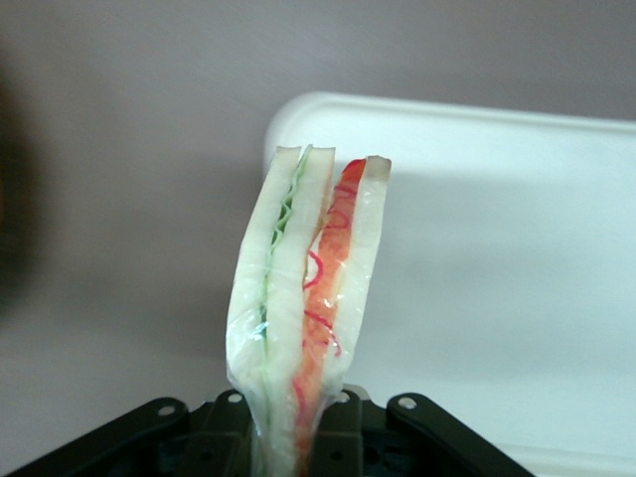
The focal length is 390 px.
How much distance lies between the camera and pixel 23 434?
32.8cm

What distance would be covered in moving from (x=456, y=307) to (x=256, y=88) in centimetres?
19.7

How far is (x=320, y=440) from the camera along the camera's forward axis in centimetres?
9.1

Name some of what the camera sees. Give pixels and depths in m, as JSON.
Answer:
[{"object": "tray", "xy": [496, 249], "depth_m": 0.257}, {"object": "sandwich", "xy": [303, 298], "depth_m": 0.117}]

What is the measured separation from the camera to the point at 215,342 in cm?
29.0

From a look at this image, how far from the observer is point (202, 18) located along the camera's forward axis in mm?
223

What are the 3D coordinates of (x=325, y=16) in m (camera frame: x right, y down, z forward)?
(0.003, -0.130, 0.220)

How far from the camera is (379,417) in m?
0.11

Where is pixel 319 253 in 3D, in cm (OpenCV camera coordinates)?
(0.0, 0.3, 12.4)

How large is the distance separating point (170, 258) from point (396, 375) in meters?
0.19

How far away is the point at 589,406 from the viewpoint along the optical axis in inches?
11.46

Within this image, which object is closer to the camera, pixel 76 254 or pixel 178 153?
pixel 178 153

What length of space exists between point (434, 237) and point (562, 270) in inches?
3.58

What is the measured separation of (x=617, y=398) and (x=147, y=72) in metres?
0.40

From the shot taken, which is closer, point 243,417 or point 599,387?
point 243,417

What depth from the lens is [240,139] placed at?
0.798 feet

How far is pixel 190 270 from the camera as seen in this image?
0.895 feet

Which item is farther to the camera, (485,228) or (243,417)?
(485,228)
